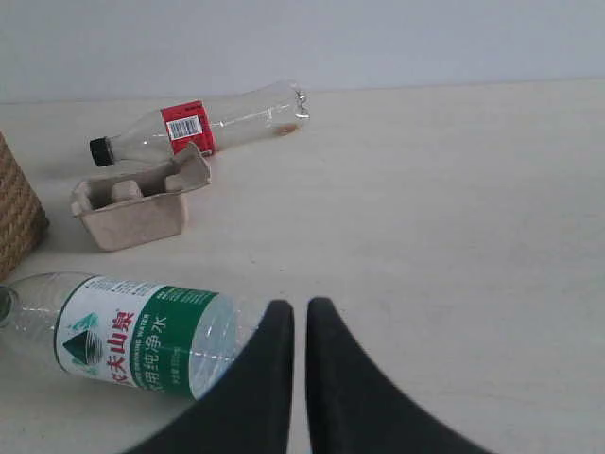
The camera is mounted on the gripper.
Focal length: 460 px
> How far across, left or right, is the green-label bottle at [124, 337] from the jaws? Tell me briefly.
Roughly 100 mm left.
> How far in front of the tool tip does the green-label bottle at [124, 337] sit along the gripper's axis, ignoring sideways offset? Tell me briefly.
128 mm in the pointing direction.
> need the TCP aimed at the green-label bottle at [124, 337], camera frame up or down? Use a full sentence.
Shift down, then it points at the green-label bottle at [124, 337].
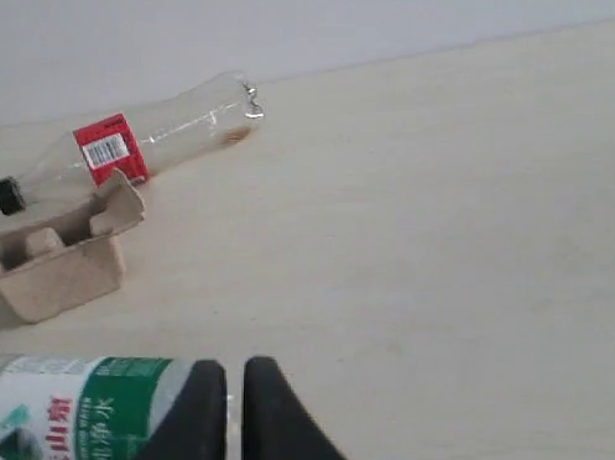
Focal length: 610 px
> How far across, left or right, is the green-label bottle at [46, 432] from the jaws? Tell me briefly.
Roughly 85 mm left.
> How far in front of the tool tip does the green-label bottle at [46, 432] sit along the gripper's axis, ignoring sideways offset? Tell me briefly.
132 mm in the pointing direction.
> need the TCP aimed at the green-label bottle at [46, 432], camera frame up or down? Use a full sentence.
Shift down, then it points at the green-label bottle at [46, 432].
